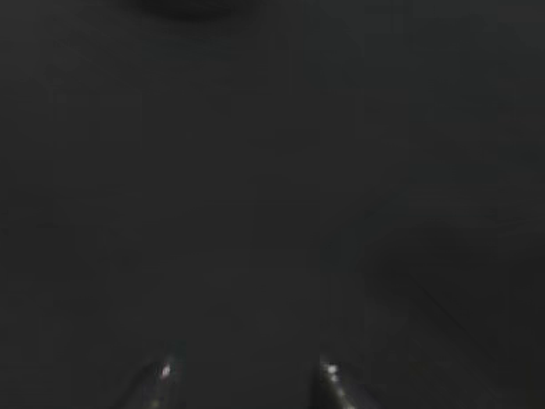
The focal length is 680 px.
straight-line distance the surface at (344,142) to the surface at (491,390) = 136 mm
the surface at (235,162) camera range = 335 mm
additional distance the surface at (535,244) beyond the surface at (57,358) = 54 mm
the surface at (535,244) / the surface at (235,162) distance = 145 mm
